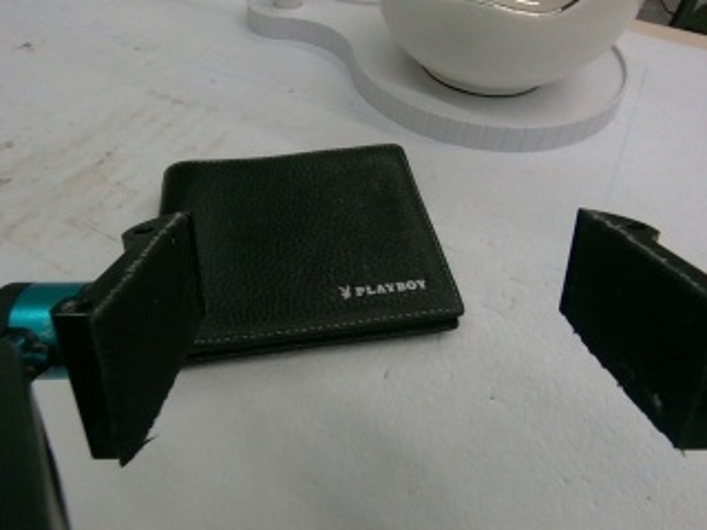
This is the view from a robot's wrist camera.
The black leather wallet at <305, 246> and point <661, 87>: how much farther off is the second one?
11.4 cm
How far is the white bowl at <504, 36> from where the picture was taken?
21.5 cm
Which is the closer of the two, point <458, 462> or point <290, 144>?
Point <458, 462>
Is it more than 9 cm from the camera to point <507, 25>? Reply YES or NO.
YES
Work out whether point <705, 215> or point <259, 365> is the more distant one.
Point <705, 215>
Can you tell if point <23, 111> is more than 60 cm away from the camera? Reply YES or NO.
NO
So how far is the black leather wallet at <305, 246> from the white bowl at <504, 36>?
13.1 cm
